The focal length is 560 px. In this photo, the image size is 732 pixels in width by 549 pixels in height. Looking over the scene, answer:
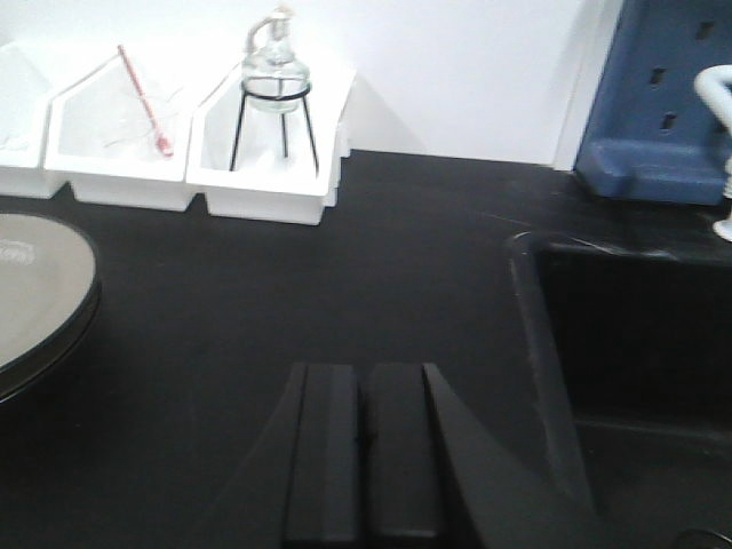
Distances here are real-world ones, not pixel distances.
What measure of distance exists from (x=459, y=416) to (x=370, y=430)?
16mm

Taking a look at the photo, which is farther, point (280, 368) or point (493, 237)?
point (493, 237)

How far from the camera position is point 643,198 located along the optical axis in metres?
0.700

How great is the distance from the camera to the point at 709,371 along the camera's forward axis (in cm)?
71.8

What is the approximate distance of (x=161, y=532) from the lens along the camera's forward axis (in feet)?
1.170

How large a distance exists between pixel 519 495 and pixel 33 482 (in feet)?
1.336

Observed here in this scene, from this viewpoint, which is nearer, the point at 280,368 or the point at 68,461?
the point at 68,461

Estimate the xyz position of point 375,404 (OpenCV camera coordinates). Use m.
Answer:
(0.002, 0.027, 0.105)

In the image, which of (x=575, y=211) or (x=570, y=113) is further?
(x=570, y=113)

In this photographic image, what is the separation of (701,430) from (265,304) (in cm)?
62.0

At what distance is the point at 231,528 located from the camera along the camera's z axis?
7.2 centimetres

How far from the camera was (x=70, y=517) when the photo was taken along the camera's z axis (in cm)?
36.2

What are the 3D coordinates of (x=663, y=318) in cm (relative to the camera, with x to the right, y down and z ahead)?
(35.6, 7.4, 68.1)

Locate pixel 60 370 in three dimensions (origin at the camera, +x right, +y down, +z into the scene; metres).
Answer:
(-0.247, 0.092, 0.464)

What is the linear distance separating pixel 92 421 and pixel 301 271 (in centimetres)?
23.6

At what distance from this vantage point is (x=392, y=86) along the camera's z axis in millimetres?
769

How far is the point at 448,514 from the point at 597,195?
2.318ft

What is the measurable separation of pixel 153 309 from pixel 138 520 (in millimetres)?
210

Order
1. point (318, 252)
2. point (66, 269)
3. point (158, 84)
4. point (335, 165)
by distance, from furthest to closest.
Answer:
point (158, 84) > point (335, 165) > point (318, 252) > point (66, 269)

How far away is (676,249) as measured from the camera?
0.648m

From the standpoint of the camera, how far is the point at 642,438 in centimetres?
76.1

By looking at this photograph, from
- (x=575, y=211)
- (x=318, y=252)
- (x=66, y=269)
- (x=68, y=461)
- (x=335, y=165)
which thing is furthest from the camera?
(x=575, y=211)

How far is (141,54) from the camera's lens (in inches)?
29.94
